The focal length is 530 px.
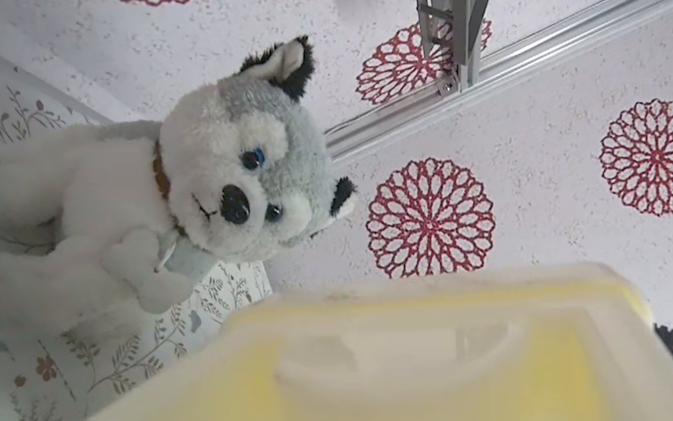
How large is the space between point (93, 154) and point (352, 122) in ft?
1.788

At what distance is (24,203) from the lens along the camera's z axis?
0.389 metres

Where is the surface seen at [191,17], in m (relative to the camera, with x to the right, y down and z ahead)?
(-0.138, -0.174, 0.576)

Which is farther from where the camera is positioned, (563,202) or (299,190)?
(563,202)

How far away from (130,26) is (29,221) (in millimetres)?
237

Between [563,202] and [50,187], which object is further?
[563,202]

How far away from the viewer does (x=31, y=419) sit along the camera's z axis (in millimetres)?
342

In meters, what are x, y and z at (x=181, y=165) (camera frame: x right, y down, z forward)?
(-0.093, -0.023, 0.349)

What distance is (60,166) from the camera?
39.0 centimetres

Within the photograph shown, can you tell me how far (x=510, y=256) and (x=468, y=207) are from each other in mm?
100

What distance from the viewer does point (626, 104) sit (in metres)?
0.794

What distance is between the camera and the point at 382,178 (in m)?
0.885

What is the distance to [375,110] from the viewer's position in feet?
2.884

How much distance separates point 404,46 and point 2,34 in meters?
0.446

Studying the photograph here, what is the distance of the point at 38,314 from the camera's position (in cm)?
35.0

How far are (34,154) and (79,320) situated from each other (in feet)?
0.362

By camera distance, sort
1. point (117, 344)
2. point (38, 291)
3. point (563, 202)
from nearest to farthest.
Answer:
point (38, 291), point (117, 344), point (563, 202)

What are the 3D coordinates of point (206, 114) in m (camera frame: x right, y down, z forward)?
(-0.077, -0.052, 0.347)

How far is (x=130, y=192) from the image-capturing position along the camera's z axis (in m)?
0.368

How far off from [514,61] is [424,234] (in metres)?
0.291

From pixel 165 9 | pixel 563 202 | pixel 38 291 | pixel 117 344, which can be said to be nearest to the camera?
pixel 38 291

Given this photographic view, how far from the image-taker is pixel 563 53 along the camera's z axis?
2.719 feet

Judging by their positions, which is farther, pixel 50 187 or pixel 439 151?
pixel 439 151
